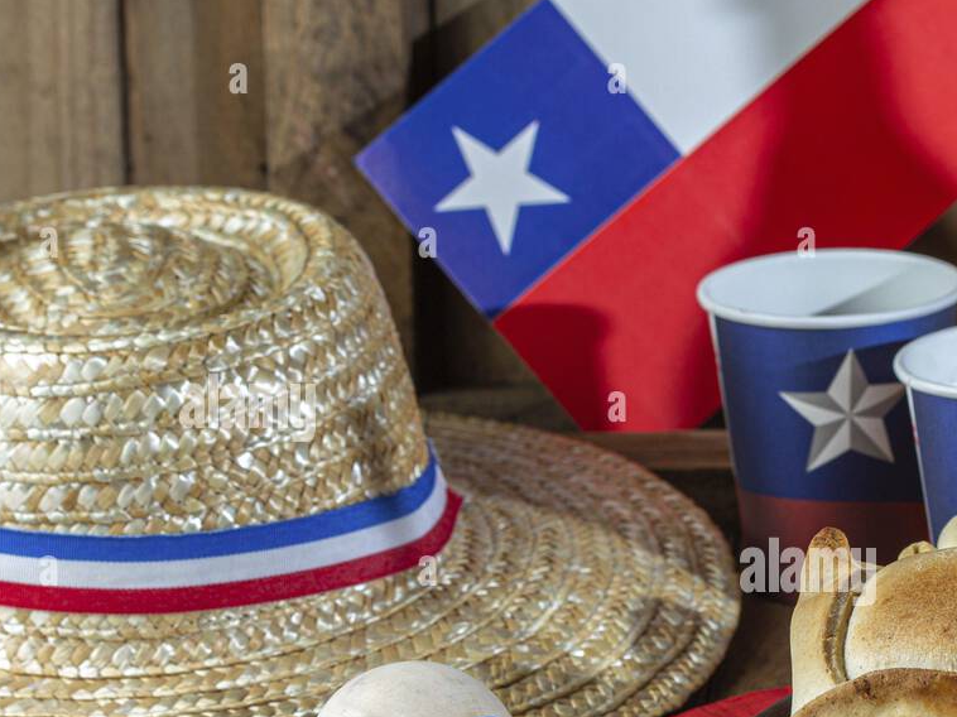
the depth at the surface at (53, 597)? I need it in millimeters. approx. 780 millimeters
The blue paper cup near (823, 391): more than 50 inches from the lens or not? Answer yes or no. no
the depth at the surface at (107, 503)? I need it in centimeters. approx. 77.2 centimeters
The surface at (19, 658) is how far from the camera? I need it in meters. approx. 0.780 meters
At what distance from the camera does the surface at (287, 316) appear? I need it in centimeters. approx. 79.1 centimeters
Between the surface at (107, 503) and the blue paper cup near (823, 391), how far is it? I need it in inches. approx. 8.6 inches
